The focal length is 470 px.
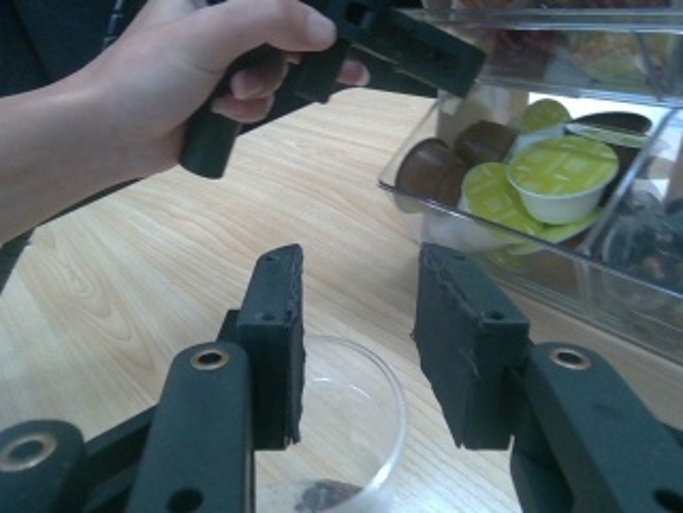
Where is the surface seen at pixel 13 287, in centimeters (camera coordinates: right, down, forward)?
(-29.7, 2.8, 40.5)

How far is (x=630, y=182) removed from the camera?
23.4cm

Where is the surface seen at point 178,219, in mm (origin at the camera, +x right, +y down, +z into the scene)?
(-166, -38, 465)

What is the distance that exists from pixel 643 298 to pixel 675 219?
0.160ft

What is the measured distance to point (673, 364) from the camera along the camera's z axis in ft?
0.842

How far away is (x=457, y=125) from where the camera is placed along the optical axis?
326 mm

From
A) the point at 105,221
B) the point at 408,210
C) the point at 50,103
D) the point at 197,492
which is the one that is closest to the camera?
the point at 197,492

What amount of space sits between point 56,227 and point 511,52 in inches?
18.51

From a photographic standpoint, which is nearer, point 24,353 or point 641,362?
point 641,362

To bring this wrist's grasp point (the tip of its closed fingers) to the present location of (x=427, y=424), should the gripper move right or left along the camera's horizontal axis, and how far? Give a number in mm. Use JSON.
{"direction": "right", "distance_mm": 41}

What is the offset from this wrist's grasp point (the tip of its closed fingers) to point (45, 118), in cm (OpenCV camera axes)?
(-12.8, -6.4, 7.6)

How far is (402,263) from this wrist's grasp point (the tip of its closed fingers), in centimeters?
24.7

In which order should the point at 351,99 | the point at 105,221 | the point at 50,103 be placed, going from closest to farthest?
the point at 50,103, the point at 105,221, the point at 351,99

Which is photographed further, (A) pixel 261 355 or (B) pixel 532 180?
(B) pixel 532 180

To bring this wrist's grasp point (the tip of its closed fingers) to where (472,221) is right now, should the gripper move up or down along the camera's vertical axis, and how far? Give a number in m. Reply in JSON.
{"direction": "up", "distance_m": 0.026}

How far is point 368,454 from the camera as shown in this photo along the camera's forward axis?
234mm

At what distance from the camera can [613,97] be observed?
0.241 m

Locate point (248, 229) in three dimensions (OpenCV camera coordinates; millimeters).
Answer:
(-86, -25, 427)

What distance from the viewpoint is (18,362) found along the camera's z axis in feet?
1.061

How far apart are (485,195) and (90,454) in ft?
0.834

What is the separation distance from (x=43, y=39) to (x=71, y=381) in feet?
3.247

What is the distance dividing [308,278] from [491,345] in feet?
0.938

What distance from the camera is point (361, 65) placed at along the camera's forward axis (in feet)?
0.751

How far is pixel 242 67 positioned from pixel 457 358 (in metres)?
0.165

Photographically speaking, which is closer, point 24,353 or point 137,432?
point 137,432

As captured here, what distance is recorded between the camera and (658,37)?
8.61 inches

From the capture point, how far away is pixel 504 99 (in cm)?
30.6
